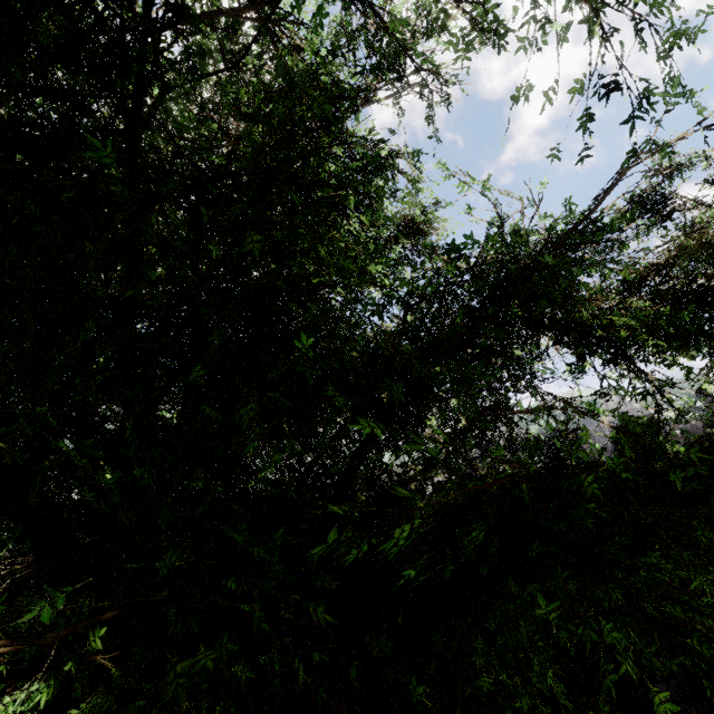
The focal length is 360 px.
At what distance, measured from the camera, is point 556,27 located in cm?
163

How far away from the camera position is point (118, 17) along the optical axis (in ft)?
4.83

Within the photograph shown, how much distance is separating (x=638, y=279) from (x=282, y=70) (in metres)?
4.46

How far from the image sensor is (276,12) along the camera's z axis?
1646mm

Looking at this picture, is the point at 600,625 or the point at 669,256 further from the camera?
the point at 669,256

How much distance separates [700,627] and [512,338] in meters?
2.36

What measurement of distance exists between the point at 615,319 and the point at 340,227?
286 cm

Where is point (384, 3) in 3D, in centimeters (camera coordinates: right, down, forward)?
(13, -174, 176)

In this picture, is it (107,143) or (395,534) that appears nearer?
(395,534)

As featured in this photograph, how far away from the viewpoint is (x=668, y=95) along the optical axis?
7.36 feet

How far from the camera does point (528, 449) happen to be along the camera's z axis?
6.03 feet

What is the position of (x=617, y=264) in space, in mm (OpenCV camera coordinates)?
(1593, -563, 2184)

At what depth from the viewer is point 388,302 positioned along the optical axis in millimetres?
2676

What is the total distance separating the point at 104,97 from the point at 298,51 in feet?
3.34

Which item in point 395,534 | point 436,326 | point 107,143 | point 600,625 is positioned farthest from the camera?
point 436,326

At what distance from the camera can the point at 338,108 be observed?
1644 millimetres

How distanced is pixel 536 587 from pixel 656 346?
3102mm

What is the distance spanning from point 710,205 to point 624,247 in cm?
668

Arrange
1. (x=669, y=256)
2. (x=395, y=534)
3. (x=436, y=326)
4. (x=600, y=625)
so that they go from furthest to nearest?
(x=669, y=256)
(x=436, y=326)
(x=600, y=625)
(x=395, y=534)

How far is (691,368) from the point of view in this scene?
2727mm

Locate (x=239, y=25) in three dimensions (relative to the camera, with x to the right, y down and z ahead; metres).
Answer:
(-0.59, -1.65, 1.78)

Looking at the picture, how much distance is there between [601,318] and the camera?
328 centimetres
